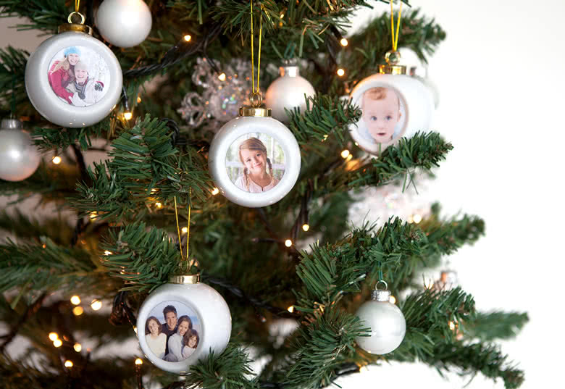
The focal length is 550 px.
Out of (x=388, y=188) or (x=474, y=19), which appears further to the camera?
(x=474, y=19)

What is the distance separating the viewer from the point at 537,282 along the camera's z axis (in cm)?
101

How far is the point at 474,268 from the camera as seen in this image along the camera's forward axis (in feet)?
3.40

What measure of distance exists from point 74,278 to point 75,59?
0.26m

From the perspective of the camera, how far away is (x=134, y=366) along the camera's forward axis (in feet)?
2.31

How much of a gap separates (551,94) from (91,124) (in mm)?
813

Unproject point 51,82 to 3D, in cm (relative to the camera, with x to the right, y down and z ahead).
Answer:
(-20, -9, 47)

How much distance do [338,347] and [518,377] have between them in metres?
0.25

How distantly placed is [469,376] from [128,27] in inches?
31.5

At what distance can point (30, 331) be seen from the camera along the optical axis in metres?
0.70

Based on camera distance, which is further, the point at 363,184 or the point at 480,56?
the point at 480,56

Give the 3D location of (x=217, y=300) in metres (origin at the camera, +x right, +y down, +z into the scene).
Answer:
(-0.06, 0.09, 0.49)

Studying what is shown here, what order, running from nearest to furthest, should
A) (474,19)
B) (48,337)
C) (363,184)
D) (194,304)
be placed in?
(194,304) < (363,184) < (48,337) < (474,19)

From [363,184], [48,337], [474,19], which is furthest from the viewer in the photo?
[474,19]

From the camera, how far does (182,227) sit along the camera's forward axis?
0.58 metres

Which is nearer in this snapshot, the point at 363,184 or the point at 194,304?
the point at 194,304

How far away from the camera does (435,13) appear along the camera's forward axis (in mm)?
1008

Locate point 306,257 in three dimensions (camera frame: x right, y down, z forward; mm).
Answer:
(22, 56, 495)

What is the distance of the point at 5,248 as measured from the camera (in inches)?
23.6

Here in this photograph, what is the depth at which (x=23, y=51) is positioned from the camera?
1.84 feet

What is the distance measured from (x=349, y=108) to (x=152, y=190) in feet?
0.63

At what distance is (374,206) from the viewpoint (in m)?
0.72

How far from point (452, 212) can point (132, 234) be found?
72 cm
